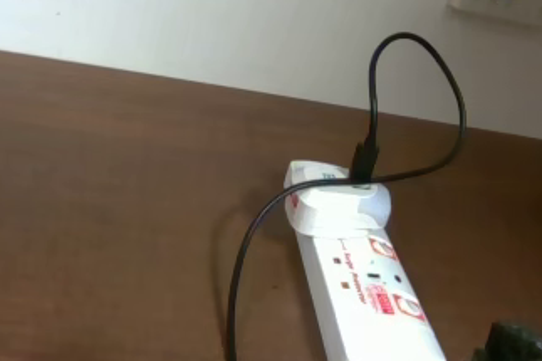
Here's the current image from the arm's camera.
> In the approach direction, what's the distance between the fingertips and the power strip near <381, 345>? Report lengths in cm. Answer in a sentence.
Moving straight along its axis, the tool tip reaches the level of the power strip near <381, 345> after 15.7 centimeters.
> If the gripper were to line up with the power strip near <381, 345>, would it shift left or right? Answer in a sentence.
The power strip near <381, 345> is positioned to the gripper's right.
